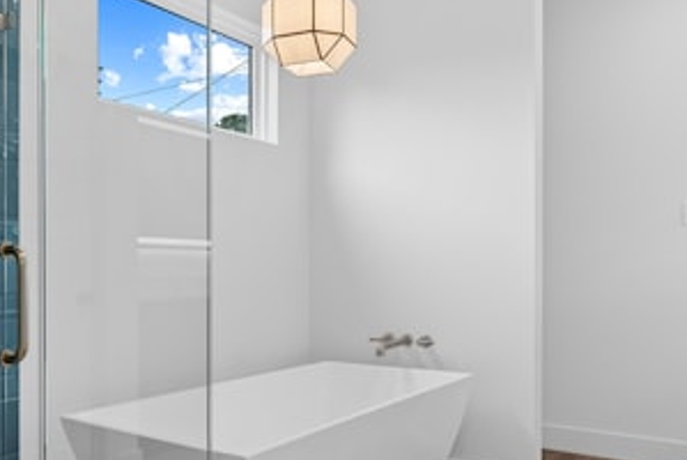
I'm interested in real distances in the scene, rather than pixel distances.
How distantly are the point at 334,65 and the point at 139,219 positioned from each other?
49.3 inches

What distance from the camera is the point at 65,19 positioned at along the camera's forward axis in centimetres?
191

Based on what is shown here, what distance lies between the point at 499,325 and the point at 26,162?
2255 mm

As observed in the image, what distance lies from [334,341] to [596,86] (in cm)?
199

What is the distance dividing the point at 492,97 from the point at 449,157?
0.34 meters

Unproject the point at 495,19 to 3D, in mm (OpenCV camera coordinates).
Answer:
(683, -965, 3586)

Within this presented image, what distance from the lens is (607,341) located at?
417 cm

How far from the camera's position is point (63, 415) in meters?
1.84

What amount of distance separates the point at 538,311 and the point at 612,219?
3.30ft

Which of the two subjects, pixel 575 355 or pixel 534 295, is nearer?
pixel 534 295

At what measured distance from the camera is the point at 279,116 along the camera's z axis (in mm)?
3857

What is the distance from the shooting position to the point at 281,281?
3864mm

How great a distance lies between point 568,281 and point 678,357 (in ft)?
2.17

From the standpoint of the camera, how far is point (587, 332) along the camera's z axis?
423cm

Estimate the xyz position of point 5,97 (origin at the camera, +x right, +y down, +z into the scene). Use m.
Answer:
(-1.05, -0.41, 2.21)

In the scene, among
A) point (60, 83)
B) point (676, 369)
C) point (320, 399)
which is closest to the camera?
point (60, 83)

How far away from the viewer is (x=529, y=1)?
3.50m

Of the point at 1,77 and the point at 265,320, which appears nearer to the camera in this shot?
the point at 1,77

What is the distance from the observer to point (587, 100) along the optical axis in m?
4.29

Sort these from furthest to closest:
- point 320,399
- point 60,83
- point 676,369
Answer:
1. point 676,369
2. point 320,399
3. point 60,83

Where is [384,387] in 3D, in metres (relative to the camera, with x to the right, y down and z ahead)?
(0.17, 0.71, 3.33)

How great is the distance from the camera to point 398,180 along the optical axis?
12.5 feet
